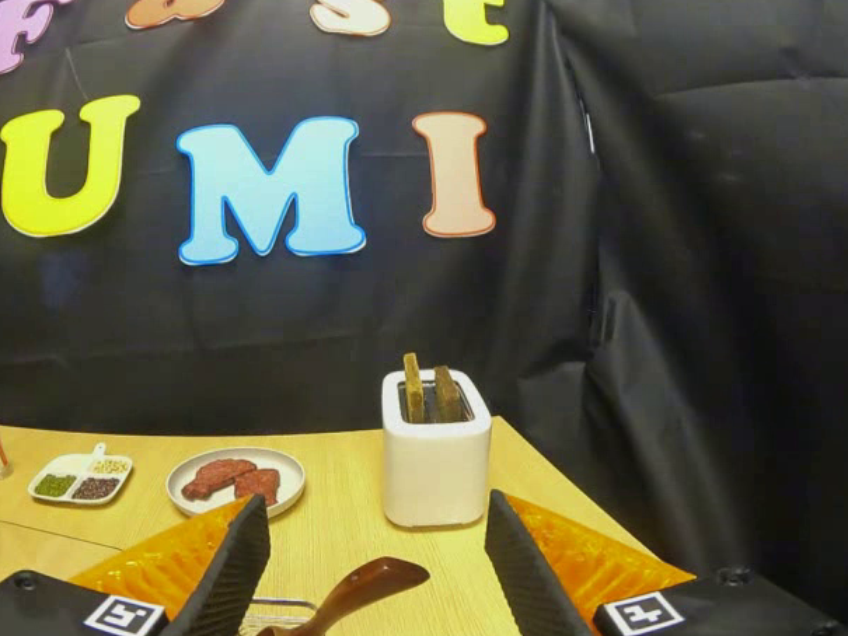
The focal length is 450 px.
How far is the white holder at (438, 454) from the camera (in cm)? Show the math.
Actual size ≈ 11.4 cm
Edge pixels: (385, 449), (489, 447)
Apparent size = √((489 − 385)² + (449 − 447)²) = 104 px
Depth = focal length × actual size / apparent size = 450 × 11.4 / 104 = 49.3 cm
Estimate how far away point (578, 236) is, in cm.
92.5
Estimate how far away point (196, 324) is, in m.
0.84
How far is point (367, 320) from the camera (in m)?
0.93
